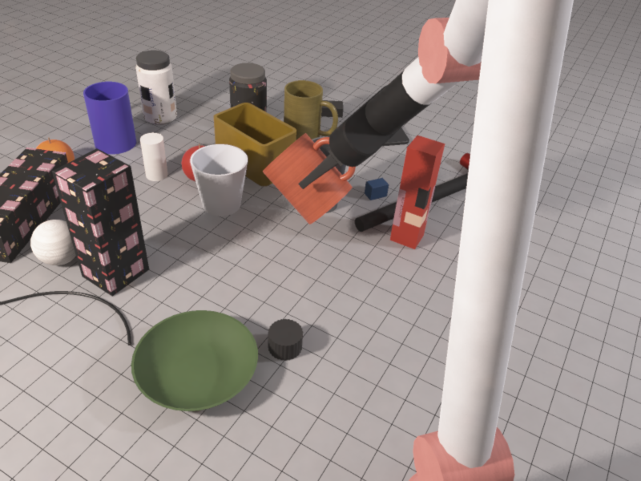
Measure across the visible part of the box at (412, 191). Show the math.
True size ~ 5.0 cm
Edges: (399, 188), (432, 196)
Size in the image = sqrt((432 - 399)**2 + (196 - 188)**2) = 34 px
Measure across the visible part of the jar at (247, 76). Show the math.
True size ~ 7.9 cm
Edges: (247, 62), (247, 102)
Size in the image = 102 - 62 = 40 px
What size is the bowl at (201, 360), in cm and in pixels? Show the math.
True size ~ 15.1 cm
Edges: (131, 360), (256, 360)
Size in the image = 256 - 131 = 125 px
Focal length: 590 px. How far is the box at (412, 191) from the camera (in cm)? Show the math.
Distance = focal length * true size / size in the image = 590 * 5.0 / 34 = 86.8 cm
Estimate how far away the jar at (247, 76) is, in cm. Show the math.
Distance = focal length * true size / size in the image = 590 * 7.9 / 40 = 116.5 cm
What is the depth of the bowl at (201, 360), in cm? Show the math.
Distance = focal length * true size / size in the image = 590 * 15.1 / 125 = 71.3 cm
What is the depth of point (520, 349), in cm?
80.2
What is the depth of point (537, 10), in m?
0.335
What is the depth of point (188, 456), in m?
0.655
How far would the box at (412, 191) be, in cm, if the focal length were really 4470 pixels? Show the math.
Distance = focal length * true size / size in the image = 4470 * 5.0 / 34 = 657.4 cm
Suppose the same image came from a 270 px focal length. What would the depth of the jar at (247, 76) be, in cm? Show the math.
Distance = focal length * true size / size in the image = 270 * 7.9 / 40 = 53.3 cm
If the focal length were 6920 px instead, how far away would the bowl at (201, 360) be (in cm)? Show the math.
Distance = focal length * true size / size in the image = 6920 * 15.1 / 125 = 835.9 cm
